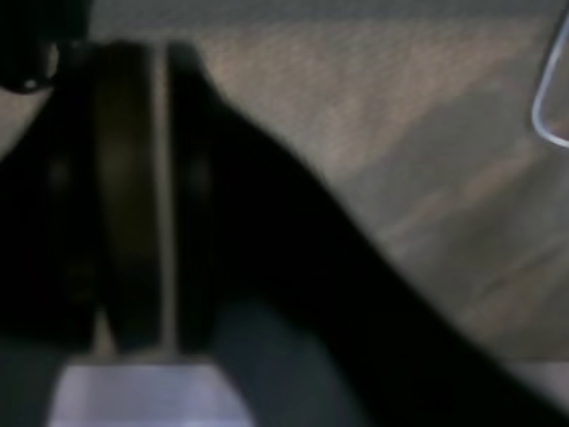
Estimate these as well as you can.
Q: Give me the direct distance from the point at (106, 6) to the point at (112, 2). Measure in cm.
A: Approximately 0.7 centimeters
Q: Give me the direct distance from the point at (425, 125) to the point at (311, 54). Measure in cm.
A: Approximately 16.1 centimeters
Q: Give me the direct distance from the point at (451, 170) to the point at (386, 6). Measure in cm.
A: Approximately 23.7 centimeters
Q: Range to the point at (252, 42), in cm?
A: Approximately 70.9 centimeters
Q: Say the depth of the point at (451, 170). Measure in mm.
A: Approximately 870 millimeters
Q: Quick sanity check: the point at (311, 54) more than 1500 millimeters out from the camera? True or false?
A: False
